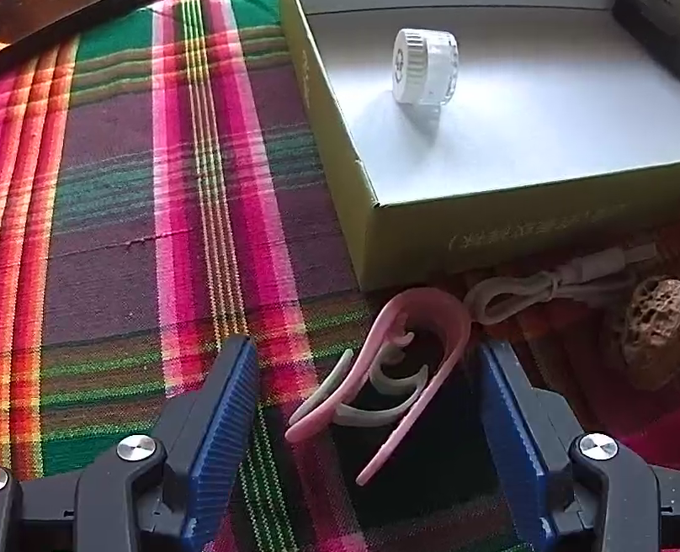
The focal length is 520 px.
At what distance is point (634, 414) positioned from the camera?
12.4cm

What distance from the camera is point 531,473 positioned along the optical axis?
7.7cm

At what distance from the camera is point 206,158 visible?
0.167m

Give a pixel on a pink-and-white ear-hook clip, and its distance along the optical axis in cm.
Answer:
[390, 384], 12.6 cm

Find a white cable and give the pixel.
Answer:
[550,287]

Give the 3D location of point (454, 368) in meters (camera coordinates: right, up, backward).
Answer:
(0.030, -0.025, -0.132)

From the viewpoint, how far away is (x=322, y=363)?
5.19 inches

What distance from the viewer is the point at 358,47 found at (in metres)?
0.200

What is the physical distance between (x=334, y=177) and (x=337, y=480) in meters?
0.083

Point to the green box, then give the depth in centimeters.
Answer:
[533, 232], 13.2 centimeters

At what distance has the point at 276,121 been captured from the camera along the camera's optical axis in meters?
0.177

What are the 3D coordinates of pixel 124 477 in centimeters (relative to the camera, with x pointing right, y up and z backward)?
(-3.4, -3.3, -7.3)

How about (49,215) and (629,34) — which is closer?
(49,215)

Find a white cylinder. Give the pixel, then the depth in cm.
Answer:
[424, 68], 16.1 cm

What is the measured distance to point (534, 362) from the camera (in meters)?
0.133

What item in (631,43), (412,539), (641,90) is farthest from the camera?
(631,43)

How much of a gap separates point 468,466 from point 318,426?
3.9cm

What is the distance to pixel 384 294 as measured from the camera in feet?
0.467

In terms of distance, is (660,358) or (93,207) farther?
(93,207)

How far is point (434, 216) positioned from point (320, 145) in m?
0.062

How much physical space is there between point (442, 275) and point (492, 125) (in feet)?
0.237
